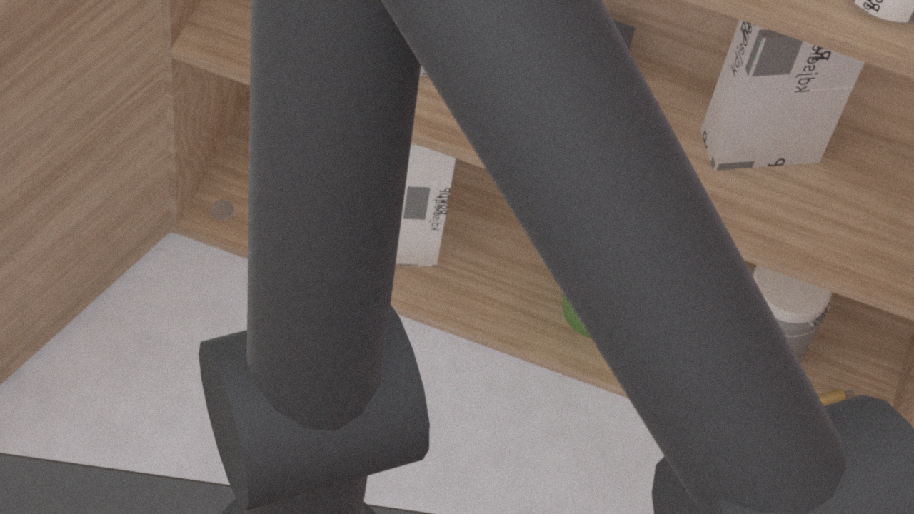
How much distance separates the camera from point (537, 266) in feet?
5.678

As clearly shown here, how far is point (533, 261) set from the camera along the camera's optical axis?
1.733 meters

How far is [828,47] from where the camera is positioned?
48.95 inches

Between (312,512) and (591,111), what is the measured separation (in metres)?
0.250

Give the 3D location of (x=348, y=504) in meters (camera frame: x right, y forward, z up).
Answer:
(-0.037, 0.619, -0.084)

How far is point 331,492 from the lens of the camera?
60.2cm

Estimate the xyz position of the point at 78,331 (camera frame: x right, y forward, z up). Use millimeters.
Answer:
(-342, 1651, -68)

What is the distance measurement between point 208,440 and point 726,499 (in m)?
1.175

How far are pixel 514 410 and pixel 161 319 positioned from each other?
13.13 inches

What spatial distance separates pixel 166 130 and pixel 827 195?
0.570 m

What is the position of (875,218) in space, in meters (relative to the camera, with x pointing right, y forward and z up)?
(0.340, 1.480, 0.032)

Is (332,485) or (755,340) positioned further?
(332,485)

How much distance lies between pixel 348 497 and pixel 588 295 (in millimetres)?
205

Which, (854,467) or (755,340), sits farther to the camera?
(854,467)

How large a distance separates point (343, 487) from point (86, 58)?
0.870 m

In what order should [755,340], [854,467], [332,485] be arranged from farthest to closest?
[332,485] → [854,467] → [755,340]

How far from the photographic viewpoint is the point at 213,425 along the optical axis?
1.986 feet

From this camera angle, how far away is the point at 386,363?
0.572 m

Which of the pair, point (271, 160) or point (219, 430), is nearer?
point (271, 160)

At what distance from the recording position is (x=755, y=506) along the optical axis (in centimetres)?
46.7

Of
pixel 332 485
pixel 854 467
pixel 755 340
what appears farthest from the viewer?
pixel 332 485

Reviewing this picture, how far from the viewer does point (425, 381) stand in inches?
65.38

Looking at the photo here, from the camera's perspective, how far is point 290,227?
1.578 ft
